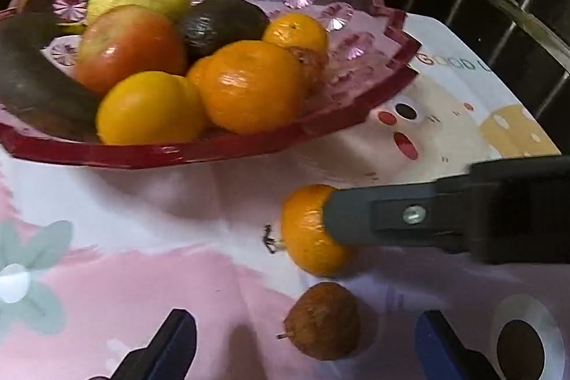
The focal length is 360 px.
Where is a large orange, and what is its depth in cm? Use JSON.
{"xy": [252, 86], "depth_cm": 13.4}
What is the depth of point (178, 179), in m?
0.184
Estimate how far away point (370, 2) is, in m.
0.213
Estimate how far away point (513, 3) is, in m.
0.384
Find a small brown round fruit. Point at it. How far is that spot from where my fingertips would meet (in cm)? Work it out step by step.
Where the fingertips would meet: pixel (300, 316), depth ≈ 13.1 cm
Small brown round fruit: pixel (321, 323), depth ≈ 13.0 cm
Ahead = object depth − fingertip depth = 13.0 − 13.1 = -0.1 cm
Right of the fingertips ≈ 0.8 cm
Down from the fingertips ≈ 0.3 cm
Distance = √(ahead² + right² + down²) = √((-0.1)² + 0.8² + 0.3²) = 0.9 cm
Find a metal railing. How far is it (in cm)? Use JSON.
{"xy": [515, 9], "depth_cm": 38.2}
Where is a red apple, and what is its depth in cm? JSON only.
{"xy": [129, 41], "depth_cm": 14.4}
